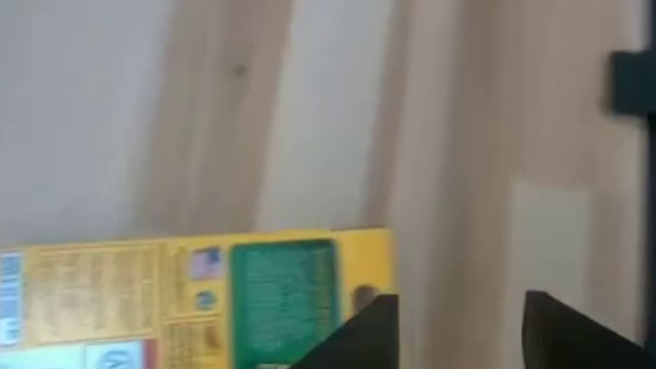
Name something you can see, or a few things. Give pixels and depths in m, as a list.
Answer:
- crayon box [192, 330]: 0.173 m

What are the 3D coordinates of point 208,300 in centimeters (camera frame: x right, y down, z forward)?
(-3.6, 3.6, 17.5)

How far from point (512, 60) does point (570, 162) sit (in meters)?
0.046

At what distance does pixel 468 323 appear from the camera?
0.184m

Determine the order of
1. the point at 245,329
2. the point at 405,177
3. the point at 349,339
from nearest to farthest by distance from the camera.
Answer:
the point at 349,339 < the point at 245,329 < the point at 405,177

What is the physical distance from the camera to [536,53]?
214mm

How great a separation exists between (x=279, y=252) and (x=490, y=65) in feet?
0.357

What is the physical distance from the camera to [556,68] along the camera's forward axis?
0.697 ft

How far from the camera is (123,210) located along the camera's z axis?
0.189 m

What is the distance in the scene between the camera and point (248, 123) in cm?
19.9

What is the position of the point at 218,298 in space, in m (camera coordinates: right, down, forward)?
(-0.033, 0.035, 0.175)

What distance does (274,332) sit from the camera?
173 mm

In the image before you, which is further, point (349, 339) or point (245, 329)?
point (245, 329)

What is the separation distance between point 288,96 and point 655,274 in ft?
0.500

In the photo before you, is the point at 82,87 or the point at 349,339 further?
the point at 82,87

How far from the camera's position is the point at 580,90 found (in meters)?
0.210

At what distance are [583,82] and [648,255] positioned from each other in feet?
0.241

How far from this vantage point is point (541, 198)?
198 millimetres
